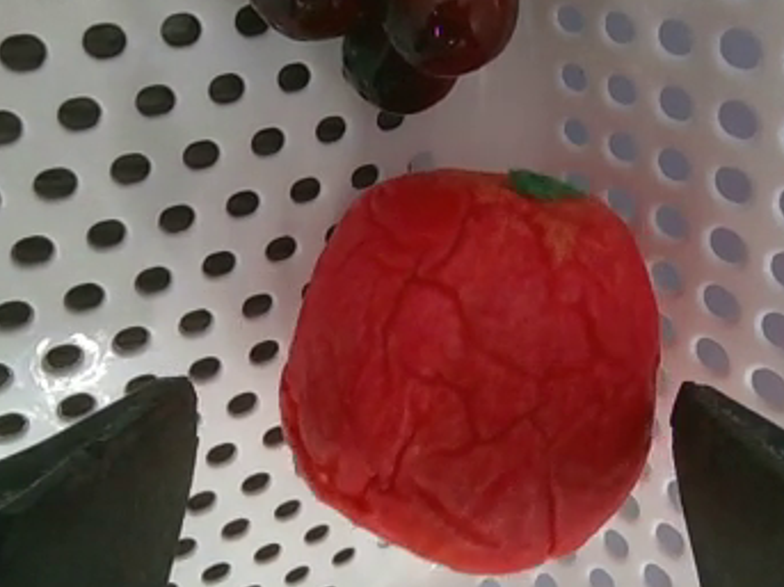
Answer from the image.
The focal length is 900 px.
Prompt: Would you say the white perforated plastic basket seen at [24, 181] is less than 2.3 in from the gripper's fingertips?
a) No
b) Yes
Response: a

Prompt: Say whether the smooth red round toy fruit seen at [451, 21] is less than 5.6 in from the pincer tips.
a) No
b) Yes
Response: b

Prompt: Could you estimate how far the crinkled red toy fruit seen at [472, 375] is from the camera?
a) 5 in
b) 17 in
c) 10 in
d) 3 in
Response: a

